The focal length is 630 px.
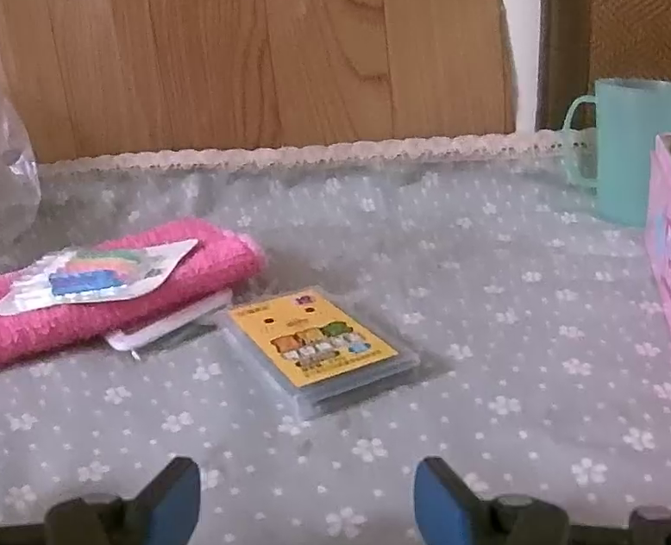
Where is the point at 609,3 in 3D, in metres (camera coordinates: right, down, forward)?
(0.199, -0.197, 0.405)

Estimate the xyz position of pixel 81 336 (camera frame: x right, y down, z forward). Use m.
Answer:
(-0.119, 0.029, 0.282)

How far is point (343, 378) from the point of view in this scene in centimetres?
23.2

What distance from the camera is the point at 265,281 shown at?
350 millimetres

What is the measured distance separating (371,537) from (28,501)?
0.367 feet

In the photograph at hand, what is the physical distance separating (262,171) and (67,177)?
16.5cm

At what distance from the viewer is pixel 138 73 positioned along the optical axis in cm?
46.6

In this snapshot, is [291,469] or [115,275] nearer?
[291,469]

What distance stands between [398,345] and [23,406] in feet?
0.513

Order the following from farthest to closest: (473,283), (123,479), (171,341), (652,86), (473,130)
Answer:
1. (473,130)
2. (652,86)
3. (473,283)
4. (171,341)
5. (123,479)

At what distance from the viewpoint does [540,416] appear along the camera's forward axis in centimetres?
21.2

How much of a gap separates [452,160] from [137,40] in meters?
0.257

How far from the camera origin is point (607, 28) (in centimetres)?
41.4

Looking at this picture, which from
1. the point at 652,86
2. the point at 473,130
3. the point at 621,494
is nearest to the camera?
the point at 621,494

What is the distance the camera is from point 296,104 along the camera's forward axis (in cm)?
47.3

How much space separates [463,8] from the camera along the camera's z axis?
43.7cm

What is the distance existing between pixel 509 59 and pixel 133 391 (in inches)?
14.17

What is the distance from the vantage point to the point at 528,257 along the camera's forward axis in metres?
0.363

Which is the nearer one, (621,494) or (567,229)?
(621,494)

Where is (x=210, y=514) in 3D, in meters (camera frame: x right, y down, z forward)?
(-0.037, 0.071, 0.177)

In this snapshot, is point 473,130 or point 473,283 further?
point 473,130

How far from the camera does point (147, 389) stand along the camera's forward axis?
247mm

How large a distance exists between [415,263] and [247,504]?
211 millimetres
